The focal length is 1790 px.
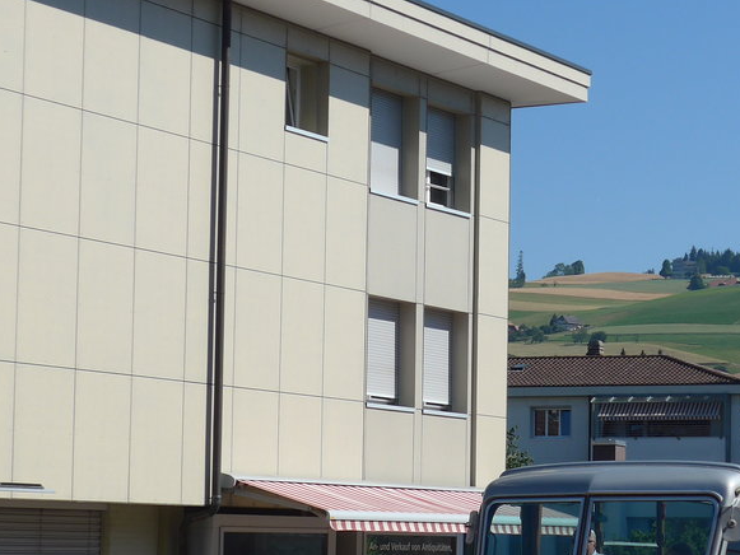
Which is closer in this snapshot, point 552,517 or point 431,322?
point 552,517

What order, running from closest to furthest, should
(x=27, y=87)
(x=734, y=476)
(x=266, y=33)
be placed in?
1. (x=734, y=476)
2. (x=27, y=87)
3. (x=266, y=33)

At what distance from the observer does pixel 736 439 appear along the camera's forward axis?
66.8m

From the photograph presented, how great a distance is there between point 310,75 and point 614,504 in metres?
12.4

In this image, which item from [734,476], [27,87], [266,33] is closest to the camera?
[734,476]

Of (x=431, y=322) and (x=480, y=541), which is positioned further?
(x=431, y=322)

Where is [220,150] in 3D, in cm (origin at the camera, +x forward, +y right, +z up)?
(2327, -190, 162)

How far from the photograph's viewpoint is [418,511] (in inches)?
936

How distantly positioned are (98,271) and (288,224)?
366 centimetres

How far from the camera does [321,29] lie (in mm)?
25215

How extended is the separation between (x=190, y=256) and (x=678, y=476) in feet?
32.0

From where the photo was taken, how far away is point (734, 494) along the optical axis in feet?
46.9

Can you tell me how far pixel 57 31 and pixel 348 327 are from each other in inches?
253

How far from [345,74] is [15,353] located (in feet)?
24.6

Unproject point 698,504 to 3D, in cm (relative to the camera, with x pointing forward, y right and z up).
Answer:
(1419, 263, -182)

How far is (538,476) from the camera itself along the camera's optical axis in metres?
15.1

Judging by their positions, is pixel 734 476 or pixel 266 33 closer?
pixel 734 476

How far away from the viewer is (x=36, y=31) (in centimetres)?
2087

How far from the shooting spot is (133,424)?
2182 cm

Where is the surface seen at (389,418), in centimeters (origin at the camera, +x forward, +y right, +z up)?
(2618, 28, -206)

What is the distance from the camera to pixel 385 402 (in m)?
26.5

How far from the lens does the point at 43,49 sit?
825 inches

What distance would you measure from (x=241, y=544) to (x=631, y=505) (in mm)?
9838
